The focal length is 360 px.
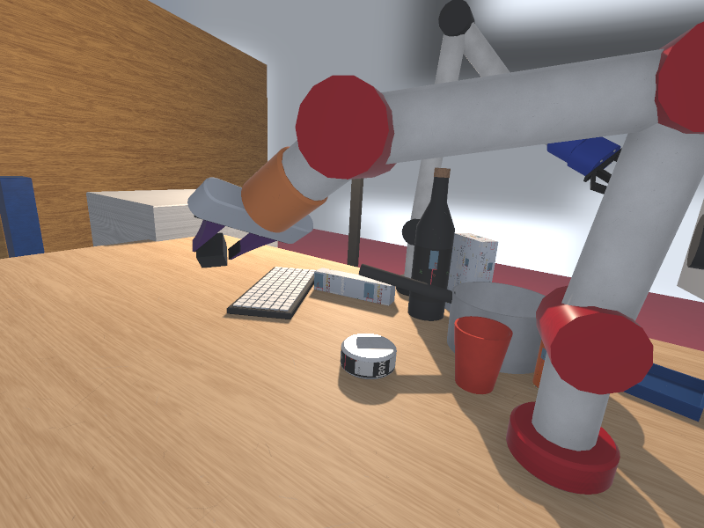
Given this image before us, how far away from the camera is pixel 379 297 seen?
812 mm

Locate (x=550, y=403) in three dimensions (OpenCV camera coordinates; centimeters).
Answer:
(20.3, 14.3, 37.2)

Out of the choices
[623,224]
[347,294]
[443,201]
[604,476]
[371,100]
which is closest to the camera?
[371,100]

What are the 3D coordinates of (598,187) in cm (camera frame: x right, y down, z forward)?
(47.1, -14.5, 69.4)

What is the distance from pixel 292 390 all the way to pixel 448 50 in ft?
2.315

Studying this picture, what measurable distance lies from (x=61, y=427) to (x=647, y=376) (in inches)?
31.77

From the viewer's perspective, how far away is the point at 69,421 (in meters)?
0.415

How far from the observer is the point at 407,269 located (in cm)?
87.9

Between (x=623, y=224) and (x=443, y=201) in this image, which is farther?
(x=443, y=201)

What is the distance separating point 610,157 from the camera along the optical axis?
0.715 m

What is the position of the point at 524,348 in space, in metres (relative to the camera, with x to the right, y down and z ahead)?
(0.261, 0.129, 0.552)

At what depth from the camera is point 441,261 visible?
2.324 ft

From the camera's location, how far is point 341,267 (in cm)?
107.9

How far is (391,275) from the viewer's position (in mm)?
647

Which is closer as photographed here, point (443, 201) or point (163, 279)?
point (443, 201)

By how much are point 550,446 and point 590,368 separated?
0.100 metres

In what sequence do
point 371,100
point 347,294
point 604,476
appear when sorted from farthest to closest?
point 347,294
point 604,476
point 371,100

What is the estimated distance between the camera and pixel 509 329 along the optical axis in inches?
19.98

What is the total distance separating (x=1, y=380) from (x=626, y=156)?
757 mm

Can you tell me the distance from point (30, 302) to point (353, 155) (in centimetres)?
78.6

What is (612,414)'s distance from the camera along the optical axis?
0.480 metres

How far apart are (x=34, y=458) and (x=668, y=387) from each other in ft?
2.662

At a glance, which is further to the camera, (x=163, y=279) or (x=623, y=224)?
(x=163, y=279)
